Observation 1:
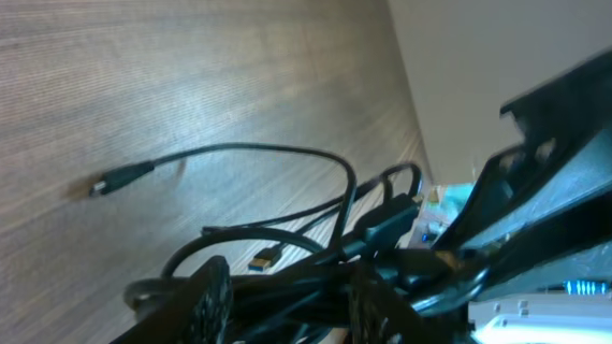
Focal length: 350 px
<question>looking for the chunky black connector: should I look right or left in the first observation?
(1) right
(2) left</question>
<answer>(2)</answer>
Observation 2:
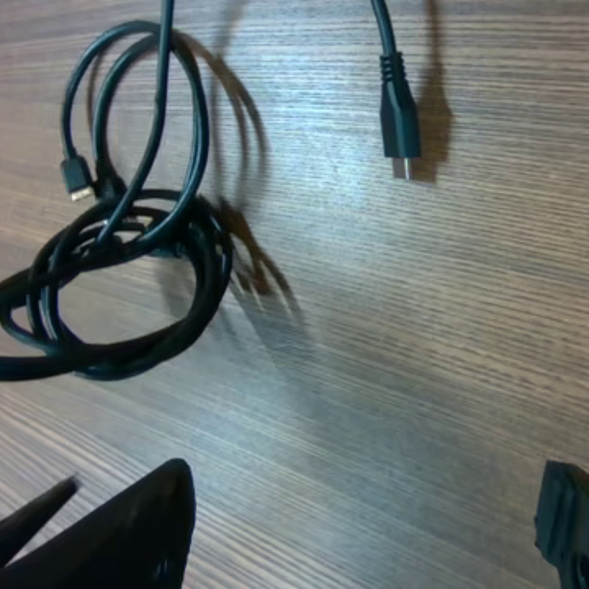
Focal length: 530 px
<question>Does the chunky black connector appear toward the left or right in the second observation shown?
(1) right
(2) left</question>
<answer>(1)</answer>
